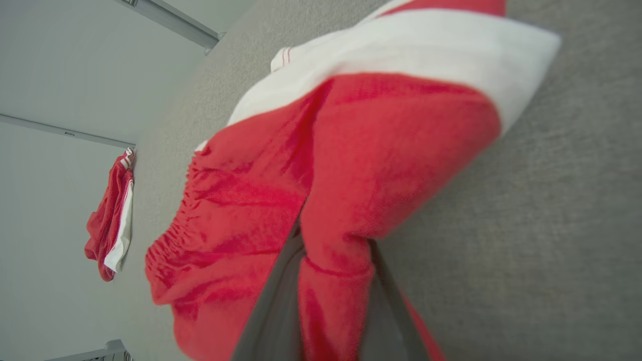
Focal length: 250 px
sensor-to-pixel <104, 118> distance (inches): 37
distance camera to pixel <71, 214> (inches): 39
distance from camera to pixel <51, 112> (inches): 34
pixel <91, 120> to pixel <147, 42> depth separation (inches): 12
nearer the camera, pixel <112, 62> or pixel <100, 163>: pixel <112, 62>
